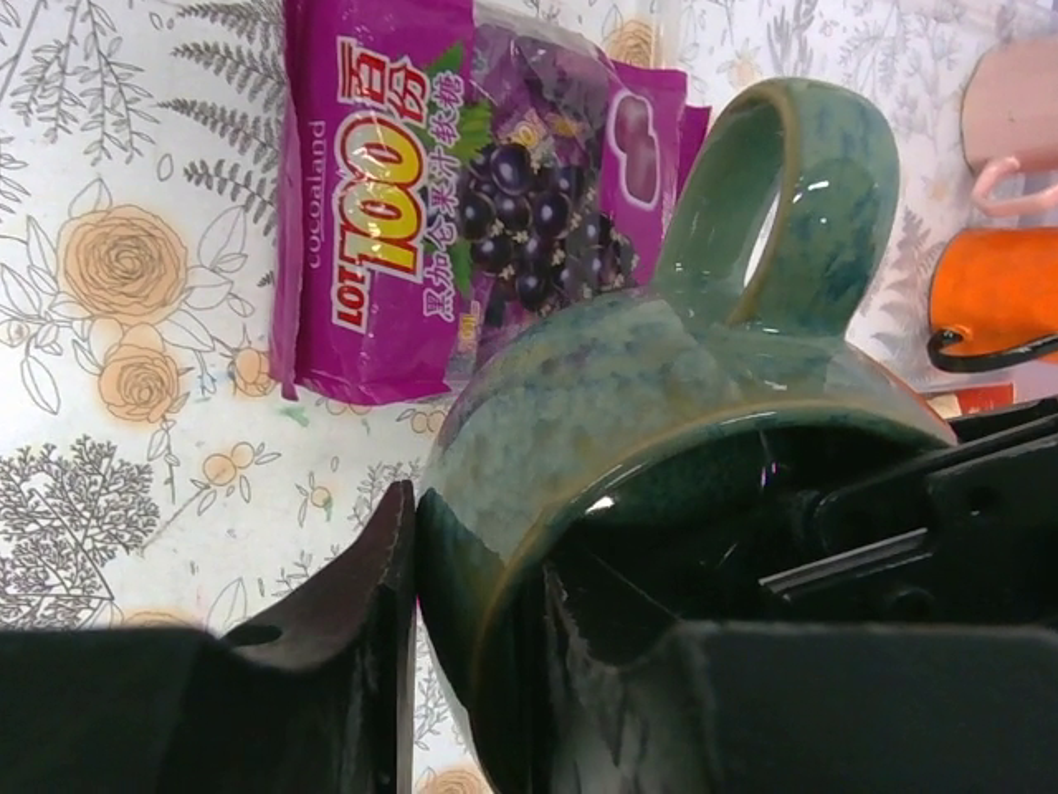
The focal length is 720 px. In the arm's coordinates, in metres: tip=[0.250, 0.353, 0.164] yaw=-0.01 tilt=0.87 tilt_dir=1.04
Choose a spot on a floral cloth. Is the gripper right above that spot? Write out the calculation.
Floral cloth: at (48, 463)
Going straight down, the gripper lands at: (281, 402)
Error right in the picture ≈ -0.080 m
Error up in the picture ≈ -0.015 m
Picture right, in the arm's axes = (cos(yaw), sin(yaw)) = (cos(-0.01), sin(-0.01)) = (1.000, -0.010)
Picture up, in the arm's axes = (-sin(yaw), cos(yaw)) = (0.010, 1.000)
Move = error right × picture right + error up × picture up = -0.080 × (1.000, -0.010) + (-0.015) × (0.010, 1.000) = (-0.080, -0.014) m
Target = tip + move = (0.250, 0.353) + (-0.080, -0.014) = (0.170, 0.339) m
Length of the move = √((-0.080)² + (-0.014)²) = 0.081 m
Lined up (within 0.02 m)? 0.081 ≥ 0.02, so no
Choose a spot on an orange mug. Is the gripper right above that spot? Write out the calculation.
Orange mug: at (1037, 288)
Going straight down, the gripper lands at: (281, 402)
Error right in the picture ≈ 0.435 m
Error up in the picture ≈ 0.042 m
Picture right, in the arm's axes = (cos(yaw), sin(yaw)) = (cos(-0.01), sin(-0.01)) = (1.000, -0.010)
Picture up, in the arm's axes = (-sin(yaw), cos(yaw)) = (0.010, 1.000)
Move = error right × picture right + error up × picture up = 0.435 × (1.000, -0.010) + 0.042 × (0.010, 1.000) = (0.435, 0.038) m
Target = tip + move = (0.250, 0.353) + (0.435, 0.038) = (0.685, 0.391) m
Length of the move = √(0.435² + 0.038²) = 0.437 m
Lined up (within 0.02 m)? 0.437 ≥ 0.02, so no
